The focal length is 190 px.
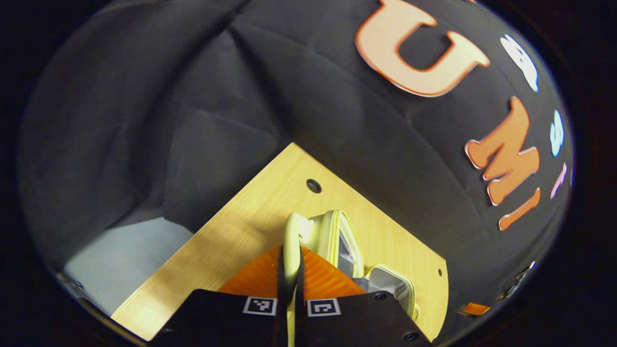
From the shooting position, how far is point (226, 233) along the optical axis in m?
0.299

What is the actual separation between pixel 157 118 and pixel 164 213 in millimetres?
586

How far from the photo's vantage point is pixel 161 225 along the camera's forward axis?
0.731 m

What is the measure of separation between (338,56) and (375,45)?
111mm

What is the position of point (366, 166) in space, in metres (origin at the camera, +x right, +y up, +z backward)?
(0.199, 0.026, -0.617)

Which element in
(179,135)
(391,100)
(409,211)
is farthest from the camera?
(409,211)

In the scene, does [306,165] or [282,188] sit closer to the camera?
[282,188]

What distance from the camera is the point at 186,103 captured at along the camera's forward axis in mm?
484

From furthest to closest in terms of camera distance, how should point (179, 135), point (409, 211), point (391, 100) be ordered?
1. point (409, 211)
2. point (179, 135)
3. point (391, 100)

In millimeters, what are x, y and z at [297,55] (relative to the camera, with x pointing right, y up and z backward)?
(-22, 383, -433)

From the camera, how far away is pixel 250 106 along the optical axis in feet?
1.873

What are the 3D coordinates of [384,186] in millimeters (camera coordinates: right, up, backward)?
(279, -57, -642)

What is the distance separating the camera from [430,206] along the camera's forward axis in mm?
610

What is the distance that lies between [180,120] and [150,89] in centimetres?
18.3

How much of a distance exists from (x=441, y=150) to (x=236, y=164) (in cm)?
72.5

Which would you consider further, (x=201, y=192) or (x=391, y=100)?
(x=201, y=192)

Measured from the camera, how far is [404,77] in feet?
1.246

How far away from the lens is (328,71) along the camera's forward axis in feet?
1.472

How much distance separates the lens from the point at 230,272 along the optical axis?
9.77 inches

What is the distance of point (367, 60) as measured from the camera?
0.393 meters

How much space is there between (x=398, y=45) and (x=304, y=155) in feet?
1.709

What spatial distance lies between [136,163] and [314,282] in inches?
29.58

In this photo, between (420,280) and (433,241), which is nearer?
(420,280)
